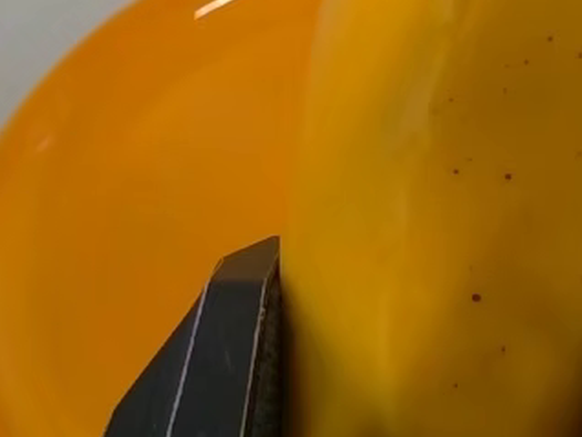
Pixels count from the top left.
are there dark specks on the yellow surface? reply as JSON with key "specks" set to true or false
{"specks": true}

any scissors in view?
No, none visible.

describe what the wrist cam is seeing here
A close-up of a glossy yellow object with small dark specks on the right, next to a smooth orange rounded surface, with a dark angular piece at the bottom and a bit of grey in the top left corner.

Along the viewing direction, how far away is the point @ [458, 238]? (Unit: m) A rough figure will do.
0.06 m

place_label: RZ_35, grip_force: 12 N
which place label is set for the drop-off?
The place label is RZ_35.

